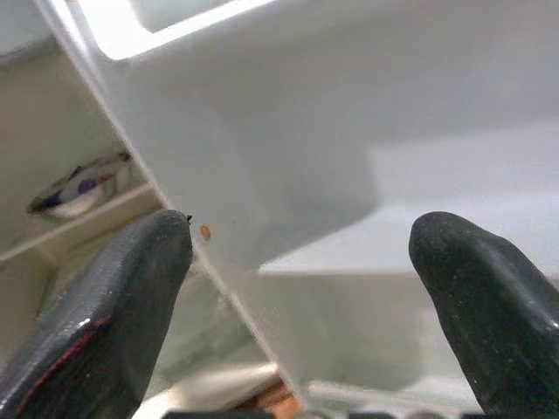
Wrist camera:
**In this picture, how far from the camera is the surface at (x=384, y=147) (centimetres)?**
29.5 cm

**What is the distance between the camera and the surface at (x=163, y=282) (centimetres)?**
8.2 cm

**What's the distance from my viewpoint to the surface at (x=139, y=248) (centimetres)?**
7.2 cm

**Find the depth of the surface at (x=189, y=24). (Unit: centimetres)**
19.6 cm

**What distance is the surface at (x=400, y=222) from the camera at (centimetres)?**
32.1 cm

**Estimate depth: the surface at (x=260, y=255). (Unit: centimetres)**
35.1 cm

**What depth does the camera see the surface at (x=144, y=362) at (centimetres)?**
7.4 cm

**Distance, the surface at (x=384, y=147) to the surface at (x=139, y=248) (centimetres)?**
25.8 cm

